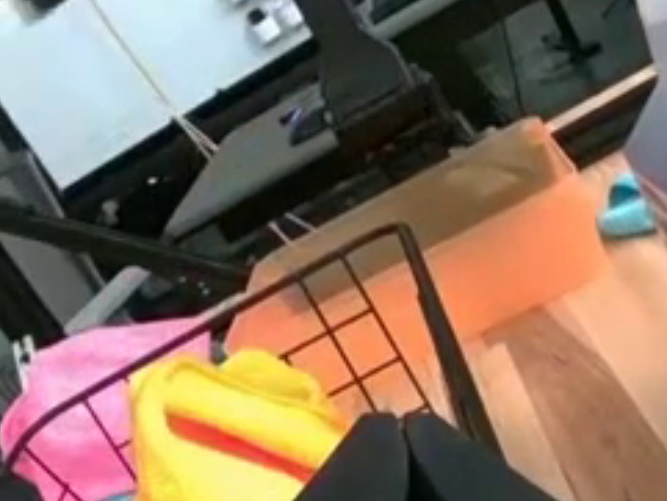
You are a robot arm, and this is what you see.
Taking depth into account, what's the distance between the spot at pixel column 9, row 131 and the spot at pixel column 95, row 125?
0.3 meters
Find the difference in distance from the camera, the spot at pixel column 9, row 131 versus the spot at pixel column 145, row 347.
2.9 meters
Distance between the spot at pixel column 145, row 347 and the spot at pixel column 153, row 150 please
2.9 meters
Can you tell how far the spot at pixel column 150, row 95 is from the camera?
3.6 meters
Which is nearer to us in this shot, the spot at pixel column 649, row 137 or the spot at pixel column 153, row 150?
The spot at pixel column 649, row 137
